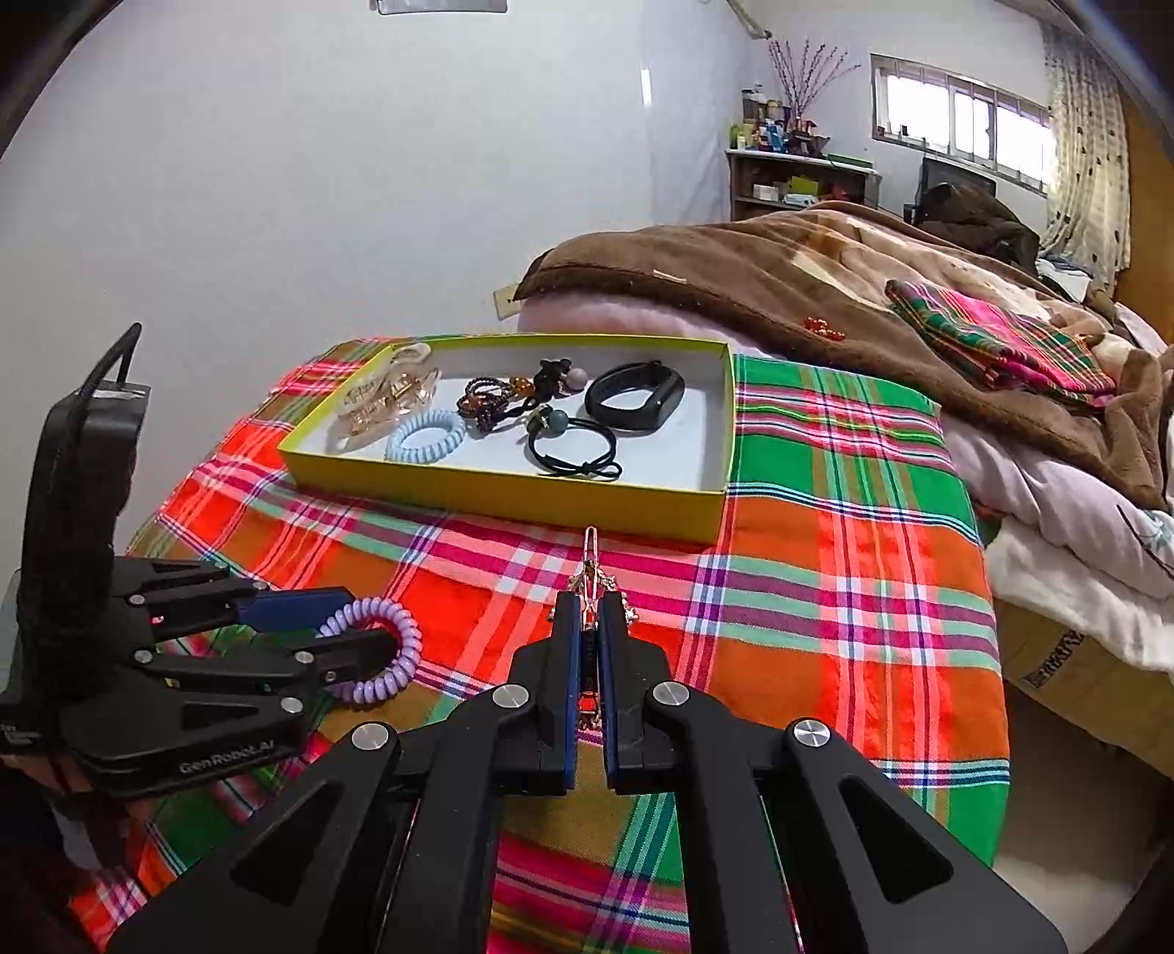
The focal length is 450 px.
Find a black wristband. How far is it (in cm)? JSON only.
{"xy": [658, 409], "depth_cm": 25.7}
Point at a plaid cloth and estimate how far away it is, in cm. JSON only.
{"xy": [837, 601], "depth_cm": 16.8}
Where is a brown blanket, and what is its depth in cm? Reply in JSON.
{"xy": [760, 276], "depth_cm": 48.3}
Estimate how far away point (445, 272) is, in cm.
101.8
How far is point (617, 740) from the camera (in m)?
0.070
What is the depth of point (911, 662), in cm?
13.9
